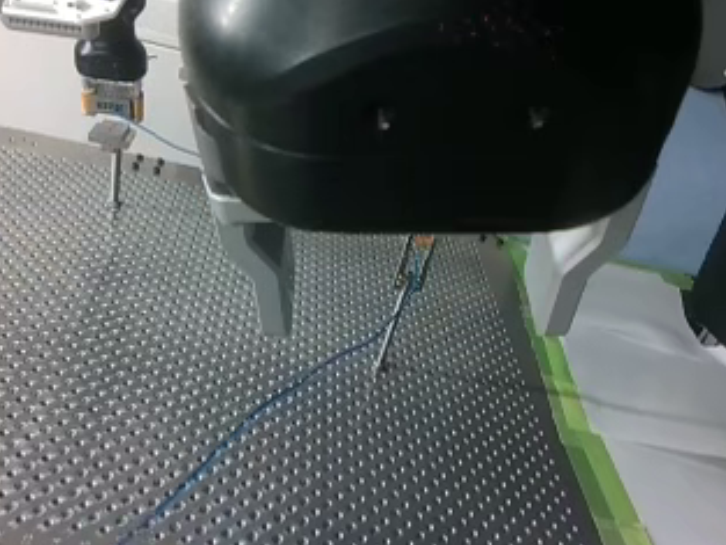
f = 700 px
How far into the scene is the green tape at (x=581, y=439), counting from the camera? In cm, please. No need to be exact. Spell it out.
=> Seventy-five centimetres.
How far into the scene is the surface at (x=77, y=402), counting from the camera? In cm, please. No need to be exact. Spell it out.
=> Sixty-two centimetres.
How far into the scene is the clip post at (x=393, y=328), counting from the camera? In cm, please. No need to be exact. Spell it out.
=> Seventy-four centimetres.
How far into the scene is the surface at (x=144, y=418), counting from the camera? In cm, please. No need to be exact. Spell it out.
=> Sixty-two centimetres.
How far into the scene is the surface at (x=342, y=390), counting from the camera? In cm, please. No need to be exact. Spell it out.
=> Seventy-two centimetres.
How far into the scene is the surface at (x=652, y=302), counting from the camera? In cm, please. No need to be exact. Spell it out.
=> One hundred eight centimetres.
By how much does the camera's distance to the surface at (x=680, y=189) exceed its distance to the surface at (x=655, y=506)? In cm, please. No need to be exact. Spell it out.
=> Sixty-five centimetres.
